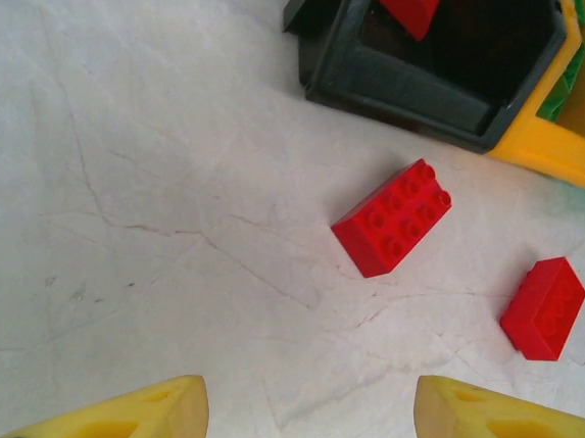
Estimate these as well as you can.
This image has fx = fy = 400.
Operator: If a curtain were drawn across the photo starting from the right edge, would the studs-up red brick at (381, 230) be hidden before the centre is?
Robot: yes
Operator: If only the right half of the picture were kept, would the studs-up red brick at (381, 230) be cropped out?
Robot: no
